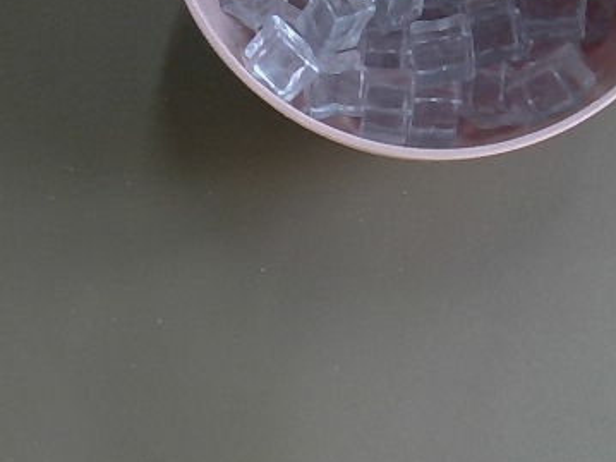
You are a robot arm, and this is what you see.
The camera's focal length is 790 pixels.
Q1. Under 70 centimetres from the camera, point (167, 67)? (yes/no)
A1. Yes

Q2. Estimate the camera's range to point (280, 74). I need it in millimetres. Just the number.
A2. 322

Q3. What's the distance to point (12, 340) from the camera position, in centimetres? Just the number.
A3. 37.6

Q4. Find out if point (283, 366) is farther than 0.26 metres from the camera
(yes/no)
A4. Yes

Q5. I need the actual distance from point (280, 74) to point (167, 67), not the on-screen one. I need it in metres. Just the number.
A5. 0.089

